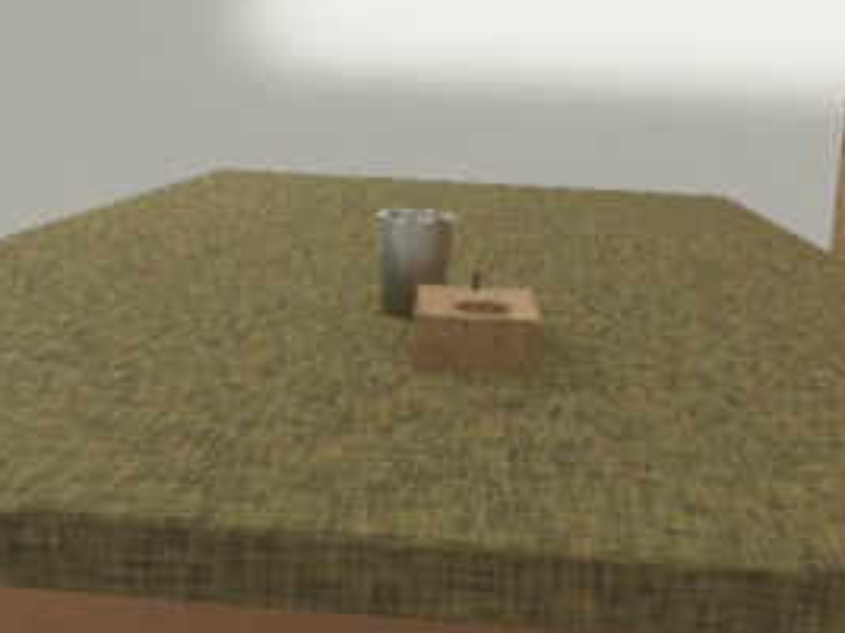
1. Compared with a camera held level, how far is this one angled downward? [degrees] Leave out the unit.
14
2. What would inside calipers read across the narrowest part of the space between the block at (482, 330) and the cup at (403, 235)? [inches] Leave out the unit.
0.9
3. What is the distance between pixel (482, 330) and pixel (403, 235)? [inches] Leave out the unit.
4.4
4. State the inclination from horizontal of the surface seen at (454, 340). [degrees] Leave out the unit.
90
